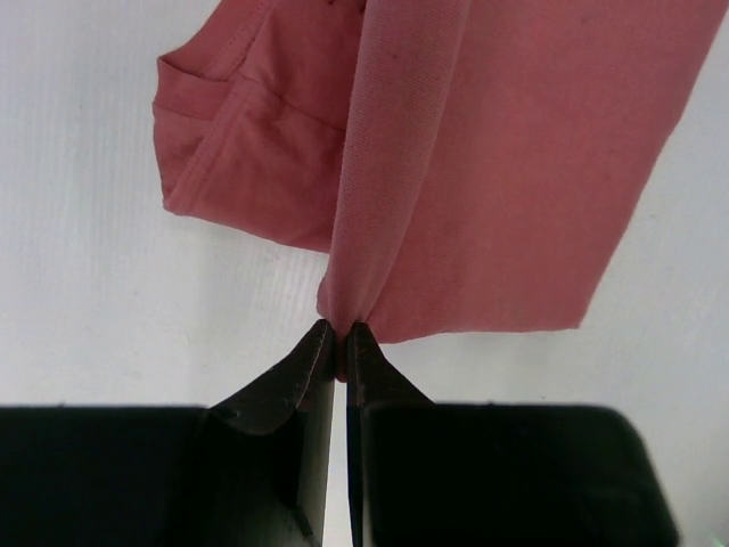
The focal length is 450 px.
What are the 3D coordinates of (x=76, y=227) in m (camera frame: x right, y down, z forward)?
(-0.156, -0.029, 0.244)

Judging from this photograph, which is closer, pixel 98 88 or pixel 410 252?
pixel 410 252

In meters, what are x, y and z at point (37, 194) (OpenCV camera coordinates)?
(-0.174, -0.046, 0.237)

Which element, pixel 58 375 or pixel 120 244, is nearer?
pixel 120 244

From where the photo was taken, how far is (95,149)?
0.759 ft

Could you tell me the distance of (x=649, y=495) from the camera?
0.031m

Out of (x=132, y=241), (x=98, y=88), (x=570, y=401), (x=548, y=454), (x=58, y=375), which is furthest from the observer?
(x=570, y=401)

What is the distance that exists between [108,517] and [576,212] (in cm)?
22.1

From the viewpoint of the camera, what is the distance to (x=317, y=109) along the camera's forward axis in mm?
182

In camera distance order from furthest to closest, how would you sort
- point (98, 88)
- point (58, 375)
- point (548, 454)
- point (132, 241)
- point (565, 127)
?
1. point (58, 375)
2. point (132, 241)
3. point (98, 88)
4. point (565, 127)
5. point (548, 454)

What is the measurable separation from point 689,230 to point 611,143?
0.349 ft

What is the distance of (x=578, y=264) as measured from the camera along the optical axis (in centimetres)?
22.3

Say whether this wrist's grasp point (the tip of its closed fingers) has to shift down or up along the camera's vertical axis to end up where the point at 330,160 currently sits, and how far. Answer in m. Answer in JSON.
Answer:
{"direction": "up", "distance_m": 0.068}

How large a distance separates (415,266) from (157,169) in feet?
0.483

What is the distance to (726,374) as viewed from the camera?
293mm

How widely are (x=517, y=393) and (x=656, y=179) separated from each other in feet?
0.500

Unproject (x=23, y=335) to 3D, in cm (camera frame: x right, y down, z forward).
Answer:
(-20.1, 3.3, 26.2)

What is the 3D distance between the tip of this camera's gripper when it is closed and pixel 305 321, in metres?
0.123

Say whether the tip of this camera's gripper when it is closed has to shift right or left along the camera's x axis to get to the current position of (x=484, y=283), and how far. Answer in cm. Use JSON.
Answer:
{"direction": "right", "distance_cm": 6.4}

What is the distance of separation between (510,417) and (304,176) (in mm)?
168

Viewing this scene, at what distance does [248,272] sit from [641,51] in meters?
0.218

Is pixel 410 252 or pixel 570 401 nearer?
pixel 410 252

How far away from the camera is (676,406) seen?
11.79 inches

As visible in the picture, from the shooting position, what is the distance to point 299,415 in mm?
74

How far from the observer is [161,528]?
0.030 meters

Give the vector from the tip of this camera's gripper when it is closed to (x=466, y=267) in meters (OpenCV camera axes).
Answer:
(0.053, -0.023, 0.051)

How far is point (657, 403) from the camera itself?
29.8 cm
